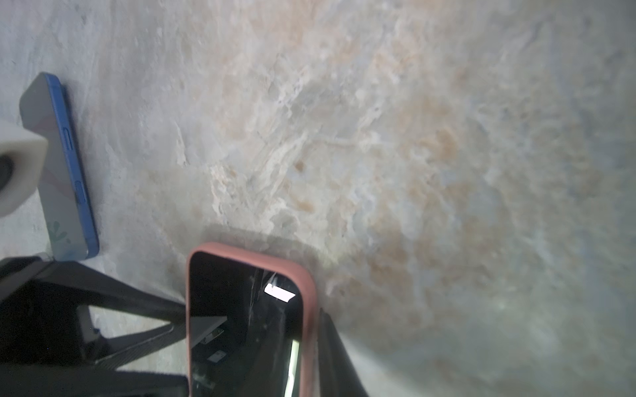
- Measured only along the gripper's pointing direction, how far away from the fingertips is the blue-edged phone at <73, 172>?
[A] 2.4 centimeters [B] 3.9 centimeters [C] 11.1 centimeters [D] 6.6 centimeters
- C
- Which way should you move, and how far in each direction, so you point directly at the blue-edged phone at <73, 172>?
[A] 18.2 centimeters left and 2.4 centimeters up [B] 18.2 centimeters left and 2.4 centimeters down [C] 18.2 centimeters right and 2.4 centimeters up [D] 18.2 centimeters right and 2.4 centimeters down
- A
